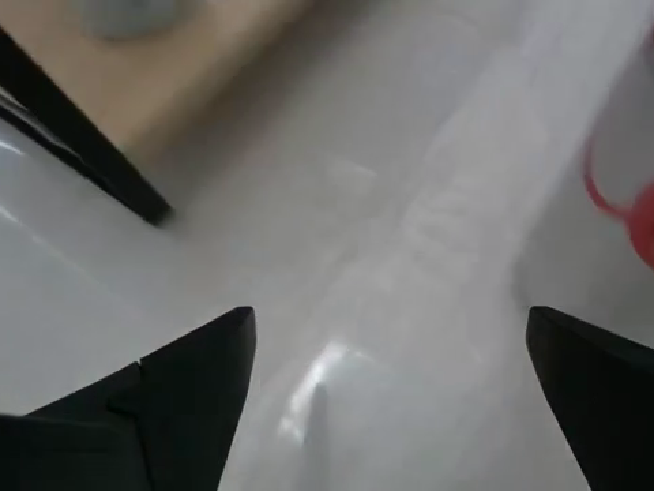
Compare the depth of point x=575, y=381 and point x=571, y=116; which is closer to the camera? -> Point x=575, y=381 is closest.
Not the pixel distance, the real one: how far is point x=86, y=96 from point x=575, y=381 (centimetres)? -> Just about 19.6 cm.
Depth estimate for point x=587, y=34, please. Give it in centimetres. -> 22.3 cm or so.
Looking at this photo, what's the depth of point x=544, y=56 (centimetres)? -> Maybe 21.6 cm.
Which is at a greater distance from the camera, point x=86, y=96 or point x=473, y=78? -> Point x=473, y=78, it's more distant.
